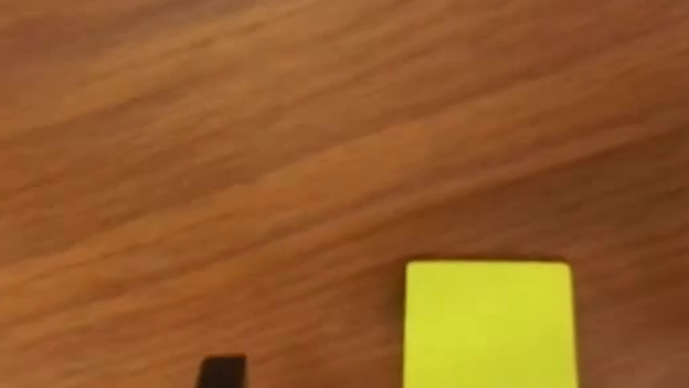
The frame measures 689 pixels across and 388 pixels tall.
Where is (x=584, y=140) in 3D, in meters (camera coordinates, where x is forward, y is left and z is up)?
(0.179, -0.044, 0.010)

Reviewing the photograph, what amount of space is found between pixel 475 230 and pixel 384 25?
0.137ft

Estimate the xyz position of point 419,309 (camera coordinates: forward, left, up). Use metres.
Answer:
(0.180, -0.014, -0.022)

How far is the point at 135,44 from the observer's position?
18.4cm

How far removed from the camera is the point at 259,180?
18.7 centimetres

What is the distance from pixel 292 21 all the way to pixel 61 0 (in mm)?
43

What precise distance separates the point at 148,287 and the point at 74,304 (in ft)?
0.05

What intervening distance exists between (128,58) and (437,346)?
79 millimetres

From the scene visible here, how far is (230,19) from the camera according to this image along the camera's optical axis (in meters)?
0.18

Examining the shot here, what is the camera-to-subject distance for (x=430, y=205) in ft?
0.61

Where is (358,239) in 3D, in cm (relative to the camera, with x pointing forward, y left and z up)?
(18.8, -0.3, -0.9)

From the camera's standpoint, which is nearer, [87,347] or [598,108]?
[598,108]

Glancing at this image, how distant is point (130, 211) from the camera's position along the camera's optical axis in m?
0.19

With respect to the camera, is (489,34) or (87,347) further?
(87,347)

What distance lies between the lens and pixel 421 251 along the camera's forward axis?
187 millimetres

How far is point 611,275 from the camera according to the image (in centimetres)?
18.4

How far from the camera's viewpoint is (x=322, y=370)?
0.20 m

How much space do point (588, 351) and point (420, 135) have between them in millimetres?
54

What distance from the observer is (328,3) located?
0.18 metres

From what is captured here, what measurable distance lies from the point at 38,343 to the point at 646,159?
0.13 m
